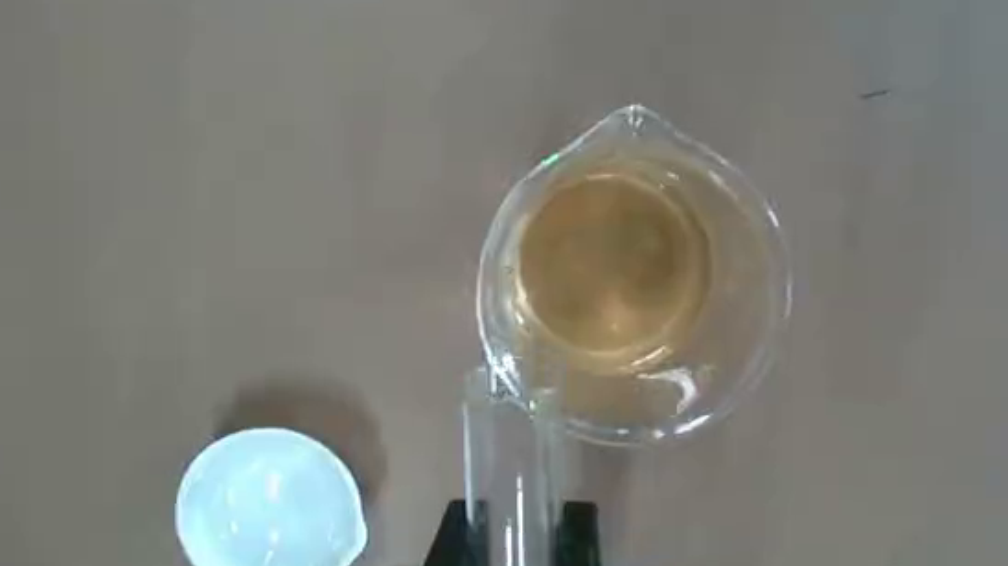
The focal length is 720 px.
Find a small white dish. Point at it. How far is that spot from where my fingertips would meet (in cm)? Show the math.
Where the fingertips would meet: pixel (524, 539), depth ≈ 15.6 cm
Small white dish: pixel (271, 522), depth ≈ 26.1 cm
Forward = object depth - fingertip depth = 26.1 - 15.6 = 10.5 cm
Right of the fingertips ≈ -9.9 cm
Down from the fingertips ≈ 2.9 cm
Straight-line distance = √(forward² + right² + down²) = √(10.5² + (-9.9)² + 2.9²) = 14.7 cm
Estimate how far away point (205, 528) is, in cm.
25.9
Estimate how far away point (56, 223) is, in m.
0.261
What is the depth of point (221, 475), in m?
0.257
